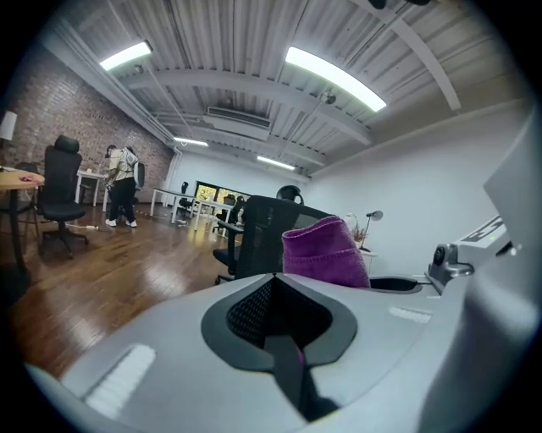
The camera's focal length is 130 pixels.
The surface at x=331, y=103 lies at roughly 1.24 m from the camera.
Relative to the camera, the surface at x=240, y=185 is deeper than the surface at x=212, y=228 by 1.50 m.
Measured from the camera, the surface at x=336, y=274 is 0.10 m away.
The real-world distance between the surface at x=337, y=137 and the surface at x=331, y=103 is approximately 1.60 m.
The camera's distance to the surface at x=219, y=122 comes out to 2.47 m.
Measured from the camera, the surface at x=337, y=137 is 2.58 m away.
